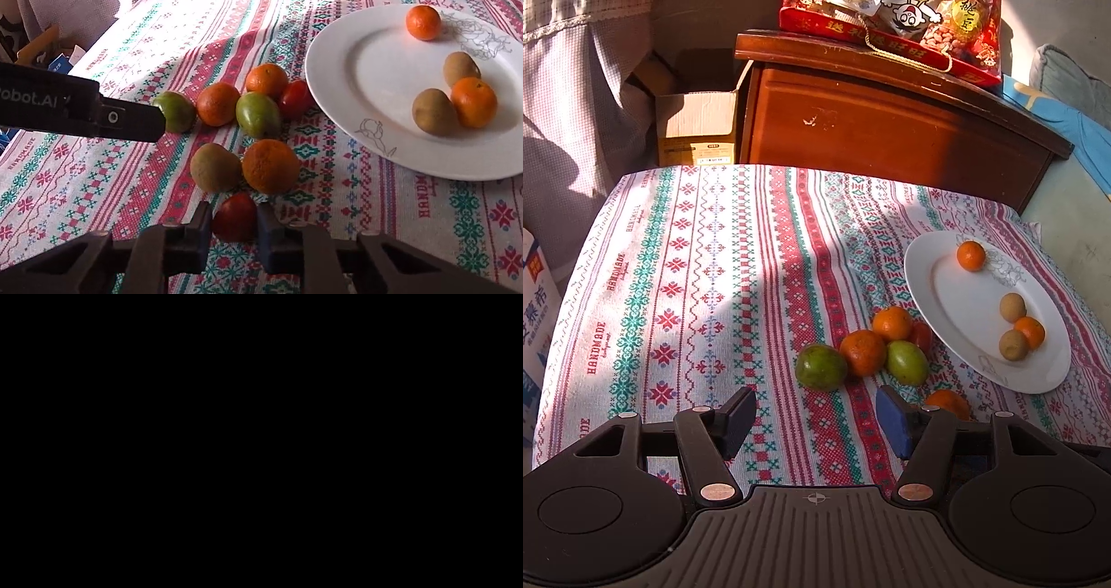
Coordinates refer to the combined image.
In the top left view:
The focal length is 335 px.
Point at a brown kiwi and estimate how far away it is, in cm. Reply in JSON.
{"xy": [214, 166], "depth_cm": 18.1}
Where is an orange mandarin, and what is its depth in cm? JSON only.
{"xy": [270, 166], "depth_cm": 17.1}
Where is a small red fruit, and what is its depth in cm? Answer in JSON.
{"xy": [235, 217], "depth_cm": 13.7}
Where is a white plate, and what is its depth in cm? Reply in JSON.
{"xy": [349, 80], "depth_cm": 22.6}
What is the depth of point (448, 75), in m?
0.19
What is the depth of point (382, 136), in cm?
17.7
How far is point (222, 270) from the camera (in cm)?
15.6
